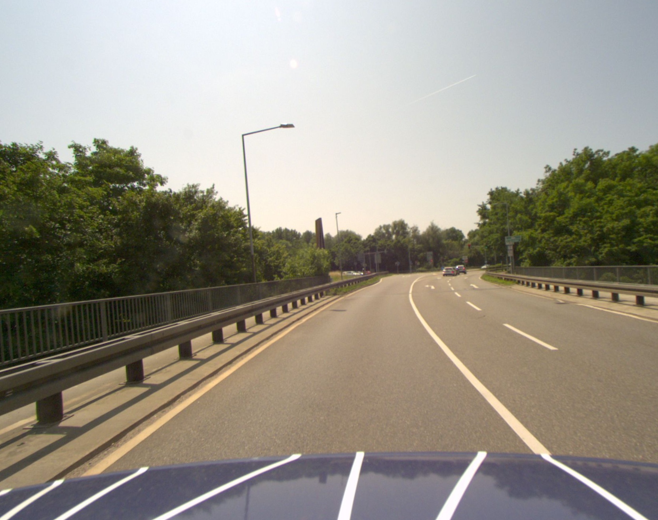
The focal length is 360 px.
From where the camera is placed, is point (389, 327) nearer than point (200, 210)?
Yes

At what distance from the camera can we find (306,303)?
17.3m

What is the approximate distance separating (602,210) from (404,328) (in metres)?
32.9

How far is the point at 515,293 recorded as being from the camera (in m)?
16.8

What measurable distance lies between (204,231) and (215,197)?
162 inches

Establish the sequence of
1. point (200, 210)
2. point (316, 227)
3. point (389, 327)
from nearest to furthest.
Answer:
point (389, 327), point (200, 210), point (316, 227)

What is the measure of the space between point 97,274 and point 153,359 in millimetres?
11226

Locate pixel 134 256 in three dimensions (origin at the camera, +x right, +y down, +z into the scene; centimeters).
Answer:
(-787, -11, 1556)

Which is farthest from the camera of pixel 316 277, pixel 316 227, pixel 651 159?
pixel 316 227

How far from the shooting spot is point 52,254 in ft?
57.9

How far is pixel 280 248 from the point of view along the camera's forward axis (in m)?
32.9

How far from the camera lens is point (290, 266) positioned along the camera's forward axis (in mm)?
28562

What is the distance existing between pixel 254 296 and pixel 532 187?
4423cm

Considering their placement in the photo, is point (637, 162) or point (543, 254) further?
point (637, 162)

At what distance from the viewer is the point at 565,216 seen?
32747mm

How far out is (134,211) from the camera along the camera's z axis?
1681cm

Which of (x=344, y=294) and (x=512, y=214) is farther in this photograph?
(x=512, y=214)

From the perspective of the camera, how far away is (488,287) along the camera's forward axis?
2217 centimetres

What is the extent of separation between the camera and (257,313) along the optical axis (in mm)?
9486

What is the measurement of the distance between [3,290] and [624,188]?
4642 cm

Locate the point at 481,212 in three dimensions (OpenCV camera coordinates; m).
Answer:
(24.84, -7.60, 56.47)

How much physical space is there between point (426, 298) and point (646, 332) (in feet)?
31.2

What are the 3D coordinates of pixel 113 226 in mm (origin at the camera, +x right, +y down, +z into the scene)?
(-9429, -1434, 16960)
